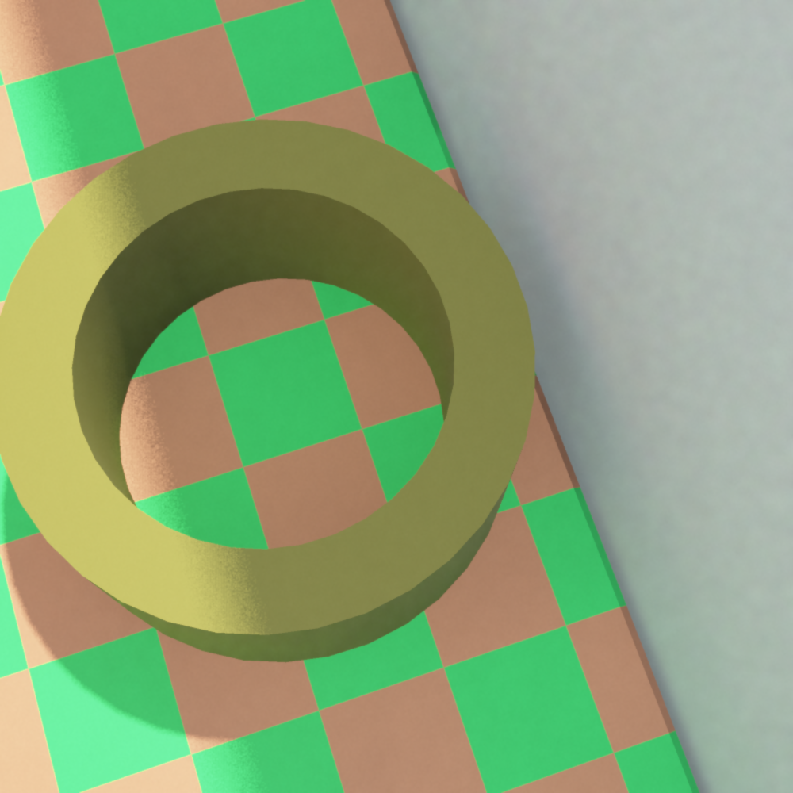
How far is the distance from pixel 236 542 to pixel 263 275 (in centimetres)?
6.5

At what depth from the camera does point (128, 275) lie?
0.271 m

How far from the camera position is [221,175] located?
267mm

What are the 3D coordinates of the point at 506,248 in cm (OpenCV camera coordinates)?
(2.6, -3.5, 30.4)

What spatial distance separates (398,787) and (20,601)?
94mm

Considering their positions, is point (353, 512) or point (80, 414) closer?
point (80, 414)

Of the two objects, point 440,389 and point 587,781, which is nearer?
point 587,781

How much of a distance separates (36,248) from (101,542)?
0.063m

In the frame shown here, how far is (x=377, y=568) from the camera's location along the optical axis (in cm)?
24.2

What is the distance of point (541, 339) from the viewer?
0.979 ft

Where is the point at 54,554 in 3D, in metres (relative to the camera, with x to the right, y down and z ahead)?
(-0.078, 0.036, 0.291)

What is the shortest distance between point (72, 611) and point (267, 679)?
0.047 m

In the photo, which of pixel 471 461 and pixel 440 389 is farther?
pixel 440 389

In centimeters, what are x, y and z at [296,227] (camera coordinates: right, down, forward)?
(-2.2, -3.8, 28.3)

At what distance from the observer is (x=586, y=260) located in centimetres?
24.3

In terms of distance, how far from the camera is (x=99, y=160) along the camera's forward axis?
0.321 metres

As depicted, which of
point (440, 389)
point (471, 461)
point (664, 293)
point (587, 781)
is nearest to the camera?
point (664, 293)

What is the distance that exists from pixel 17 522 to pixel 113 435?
30 millimetres

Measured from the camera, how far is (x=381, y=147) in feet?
0.883

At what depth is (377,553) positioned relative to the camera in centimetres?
24.3

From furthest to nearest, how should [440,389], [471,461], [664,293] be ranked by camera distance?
[440,389], [471,461], [664,293]

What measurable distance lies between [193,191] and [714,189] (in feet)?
0.415

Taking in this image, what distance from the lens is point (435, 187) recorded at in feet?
0.874
